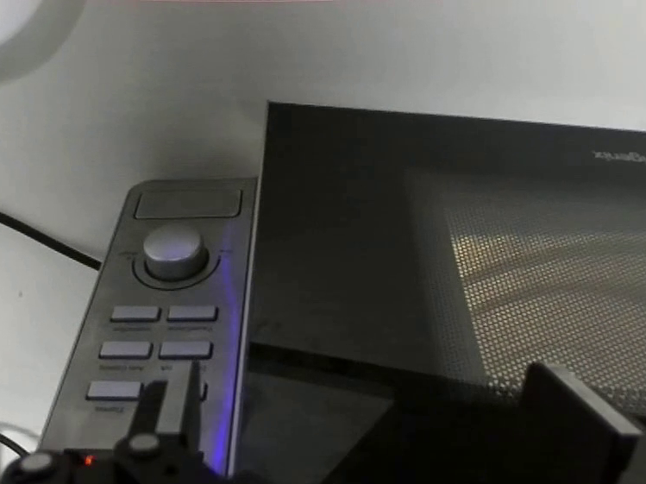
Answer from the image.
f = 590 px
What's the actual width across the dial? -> 3.2cm.
